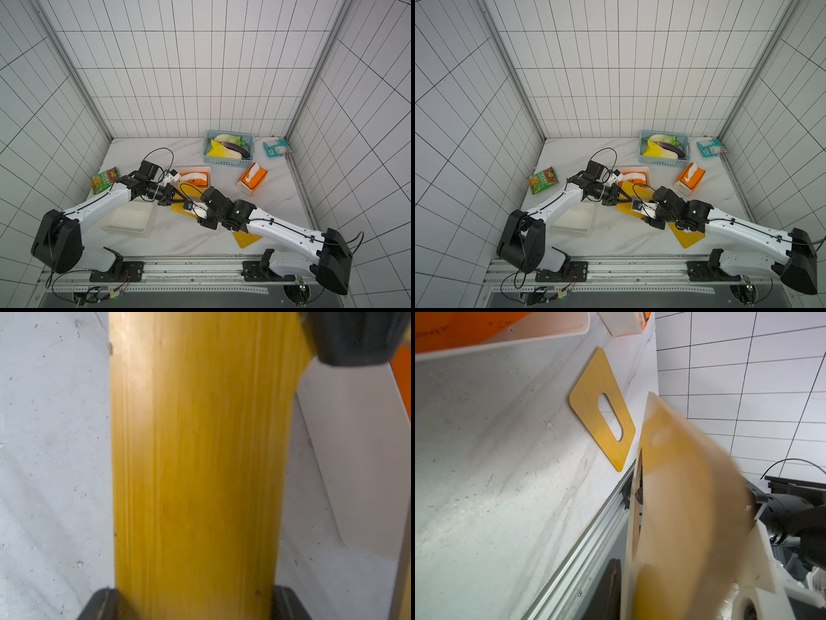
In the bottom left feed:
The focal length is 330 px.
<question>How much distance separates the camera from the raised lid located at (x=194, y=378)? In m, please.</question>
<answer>0.077</answer>
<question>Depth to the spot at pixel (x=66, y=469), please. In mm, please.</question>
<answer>222</answer>
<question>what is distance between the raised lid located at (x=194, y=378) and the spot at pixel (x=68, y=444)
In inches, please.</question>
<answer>6.8</answer>
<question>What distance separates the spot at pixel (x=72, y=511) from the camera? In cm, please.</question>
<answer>22.1</answer>
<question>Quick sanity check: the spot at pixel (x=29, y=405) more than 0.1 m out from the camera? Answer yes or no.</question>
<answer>yes</answer>
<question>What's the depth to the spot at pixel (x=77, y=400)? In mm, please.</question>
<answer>226</answer>
